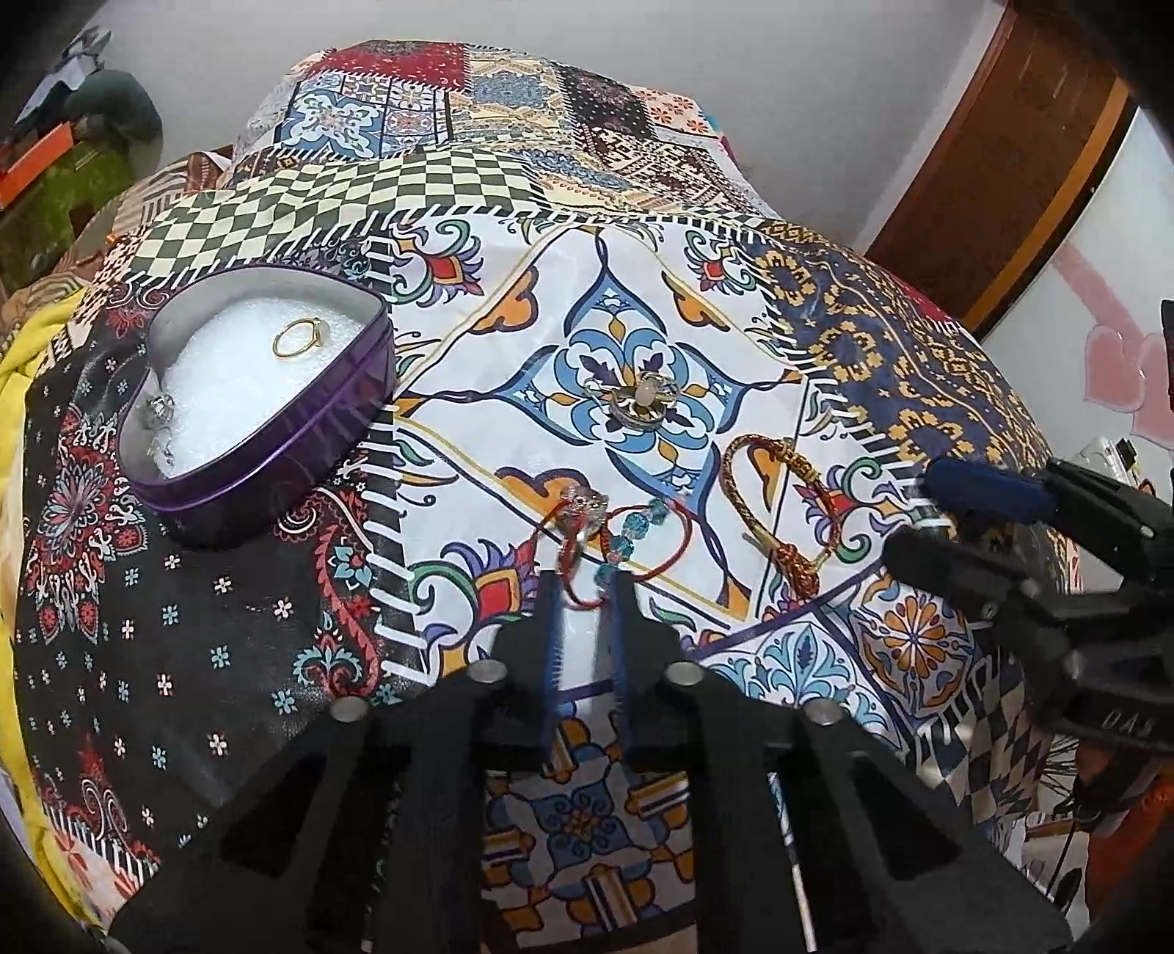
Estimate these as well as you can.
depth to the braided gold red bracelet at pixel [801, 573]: 0.148 m
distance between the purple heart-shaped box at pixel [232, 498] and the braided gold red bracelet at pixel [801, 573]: 0.182 m
